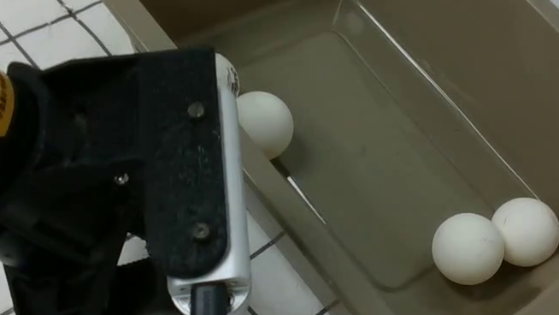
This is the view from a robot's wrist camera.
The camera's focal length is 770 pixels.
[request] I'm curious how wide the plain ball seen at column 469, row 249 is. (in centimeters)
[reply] Probably around 3.8 centimeters.
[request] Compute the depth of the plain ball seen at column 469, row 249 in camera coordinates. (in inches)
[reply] 16.5 inches.
